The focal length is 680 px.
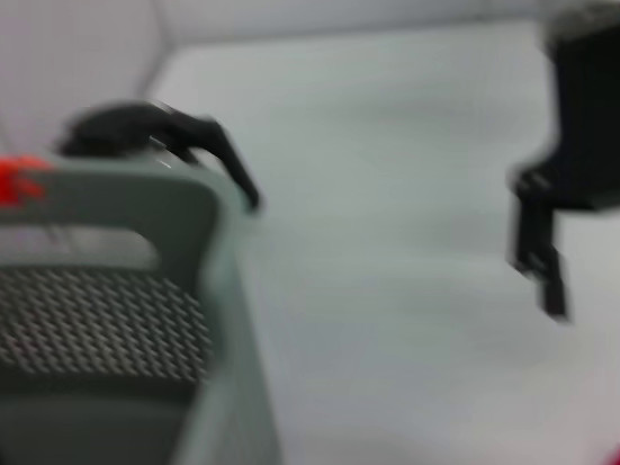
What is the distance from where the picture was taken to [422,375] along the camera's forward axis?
17.24 inches

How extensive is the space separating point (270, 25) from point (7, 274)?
1.808 feet

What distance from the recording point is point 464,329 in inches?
18.17

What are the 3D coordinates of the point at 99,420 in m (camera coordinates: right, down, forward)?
(-0.136, 0.122, 0.443)

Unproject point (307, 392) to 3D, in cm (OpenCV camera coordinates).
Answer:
(-0.1, 10.3, 44.1)

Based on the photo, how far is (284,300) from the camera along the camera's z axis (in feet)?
1.662

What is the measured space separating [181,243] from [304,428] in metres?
0.150

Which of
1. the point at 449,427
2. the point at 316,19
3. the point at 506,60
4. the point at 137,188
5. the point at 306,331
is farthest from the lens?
the point at 316,19

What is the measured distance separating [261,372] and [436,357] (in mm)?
148

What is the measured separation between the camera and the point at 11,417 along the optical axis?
453mm

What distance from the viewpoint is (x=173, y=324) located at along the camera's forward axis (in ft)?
1.282

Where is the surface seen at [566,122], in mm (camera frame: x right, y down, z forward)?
(119, -51, 322)

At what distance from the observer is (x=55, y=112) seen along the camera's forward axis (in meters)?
0.602

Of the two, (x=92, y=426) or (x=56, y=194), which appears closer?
(x=56, y=194)

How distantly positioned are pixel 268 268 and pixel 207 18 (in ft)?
1.454

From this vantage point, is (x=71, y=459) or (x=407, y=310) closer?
(x=71, y=459)

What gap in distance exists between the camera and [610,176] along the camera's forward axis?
30.2 cm

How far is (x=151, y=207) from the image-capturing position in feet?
1.092

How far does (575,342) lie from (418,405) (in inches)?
4.32

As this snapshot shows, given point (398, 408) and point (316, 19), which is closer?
point (398, 408)

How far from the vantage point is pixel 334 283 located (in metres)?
0.512

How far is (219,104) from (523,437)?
0.486m

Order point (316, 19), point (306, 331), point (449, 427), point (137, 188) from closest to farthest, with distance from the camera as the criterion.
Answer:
point (137, 188)
point (449, 427)
point (306, 331)
point (316, 19)
